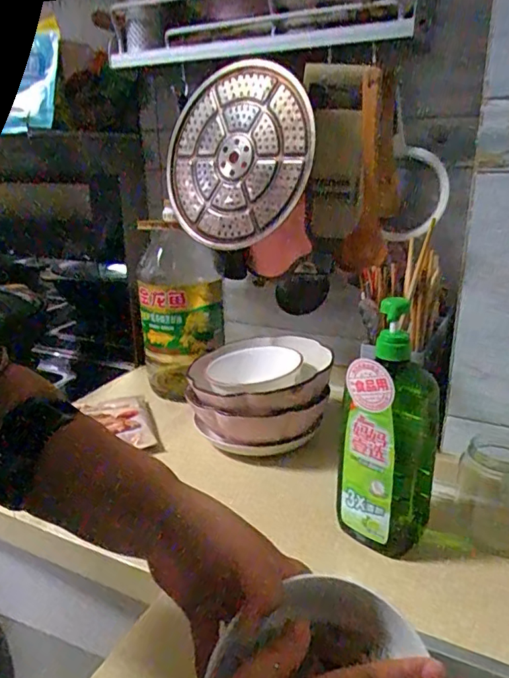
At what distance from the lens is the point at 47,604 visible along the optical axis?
694mm

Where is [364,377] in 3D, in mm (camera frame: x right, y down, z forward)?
(112, 39, 527)

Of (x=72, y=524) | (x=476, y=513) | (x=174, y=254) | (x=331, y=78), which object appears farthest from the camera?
(x=174, y=254)

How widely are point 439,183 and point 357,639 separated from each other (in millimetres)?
606

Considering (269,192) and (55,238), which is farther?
(55,238)

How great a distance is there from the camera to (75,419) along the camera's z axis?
39.9 centimetres

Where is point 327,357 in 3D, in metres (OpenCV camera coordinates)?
(0.111, 0.028, 0.788)

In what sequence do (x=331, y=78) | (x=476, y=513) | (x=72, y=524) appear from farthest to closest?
1. (x=331, y=78)
2. (x=476, y=513)
3. (x=72, y=524)

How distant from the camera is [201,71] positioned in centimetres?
79.0

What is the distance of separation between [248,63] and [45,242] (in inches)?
27.19

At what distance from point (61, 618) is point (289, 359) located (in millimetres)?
471

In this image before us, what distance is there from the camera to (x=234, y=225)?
0.763 metres

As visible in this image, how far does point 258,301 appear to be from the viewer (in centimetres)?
95.9

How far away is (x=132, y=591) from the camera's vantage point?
0.587 meters

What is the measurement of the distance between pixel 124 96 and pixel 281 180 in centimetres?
41.8

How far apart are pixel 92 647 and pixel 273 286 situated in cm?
60.7

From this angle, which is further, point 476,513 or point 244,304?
point 244,304

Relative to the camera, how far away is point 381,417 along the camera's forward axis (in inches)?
20.58

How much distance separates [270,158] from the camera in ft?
2.408

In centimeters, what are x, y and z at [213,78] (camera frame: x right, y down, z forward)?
(-6.0, -38.7, 77.3)

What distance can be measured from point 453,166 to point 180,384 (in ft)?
1.833

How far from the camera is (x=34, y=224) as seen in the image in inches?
46.46

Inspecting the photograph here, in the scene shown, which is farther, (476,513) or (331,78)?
(331,78)
